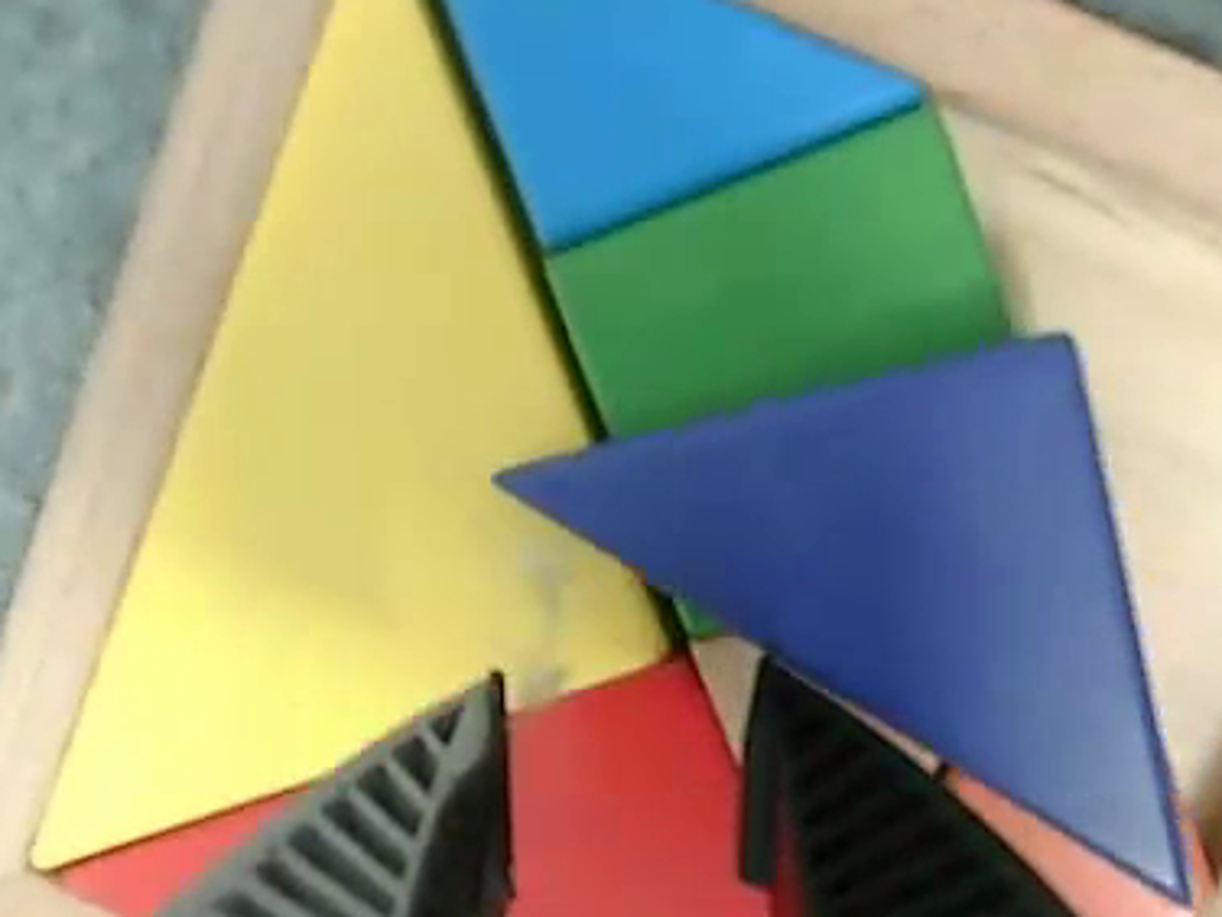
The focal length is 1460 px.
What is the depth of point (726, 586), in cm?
12.7
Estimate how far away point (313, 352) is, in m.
0.14
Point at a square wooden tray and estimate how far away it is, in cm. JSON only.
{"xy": [115, 456], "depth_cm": 14.0}
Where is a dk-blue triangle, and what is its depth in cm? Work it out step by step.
Location: (901, 551)
Endpoints: (842, 697), (1067, 340)
Span in pixels = √((1067 - 842)² + (697 - 340)²) = 422 px
Physical span ≈ 3.6 cm
Depth = focal length × physical span / span in pixels = 1460 × 3.6 / 422 = 12.5 cm
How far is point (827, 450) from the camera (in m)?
0.12
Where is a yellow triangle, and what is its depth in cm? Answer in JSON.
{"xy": [336, 469], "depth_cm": 13.7}
